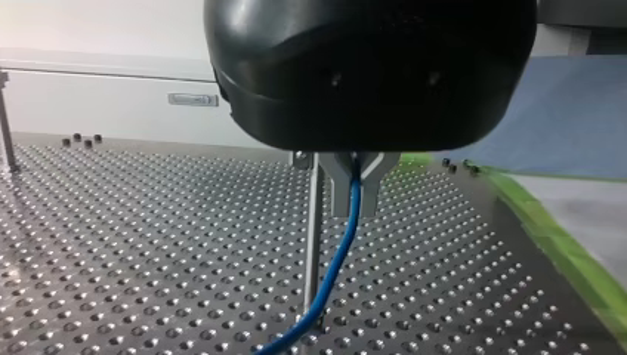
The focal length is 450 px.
Question: Is it the surface at 3,258 or the surface at 18,212 that's farther from the camera?
Answer: the surface at 18,212

Question: what is distance of the surface at 392,218 to the camera
Answer: 44.9 centimetres

Question: How far is the surface at 278,324 from where the picture was taken?
Answer: 28.0 centimetres

Question: Which of the surface at 234,138 and the surface at 158,295 is the camera farther from?
Answer: the surface at 234,138

Question: What's the range from the camera to the surface at 395,286?
Answer: 33.1 centimetres

